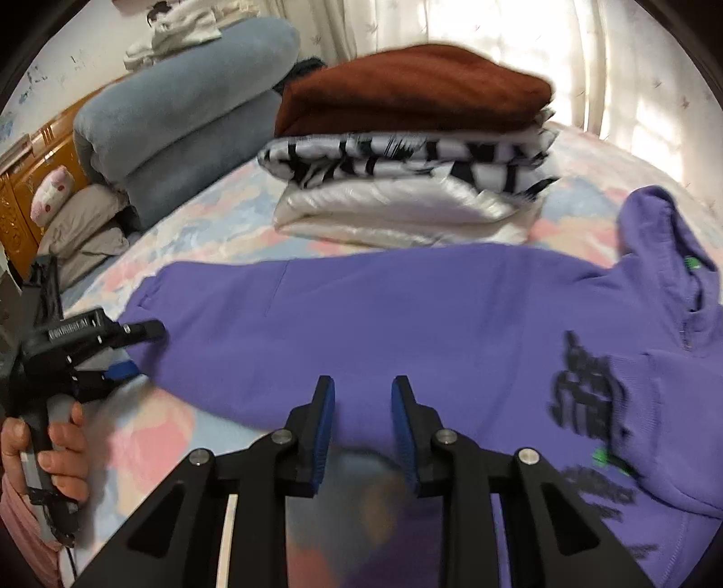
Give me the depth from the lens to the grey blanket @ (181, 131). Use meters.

Estimated at 0.399 meters.

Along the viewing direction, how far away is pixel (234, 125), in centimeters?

Approximately 53.6 centimeters.

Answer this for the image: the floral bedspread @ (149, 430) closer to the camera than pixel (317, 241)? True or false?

true

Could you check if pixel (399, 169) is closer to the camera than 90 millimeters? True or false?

false

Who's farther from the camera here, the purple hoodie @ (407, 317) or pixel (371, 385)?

The purple hoodie @ (407, 317).

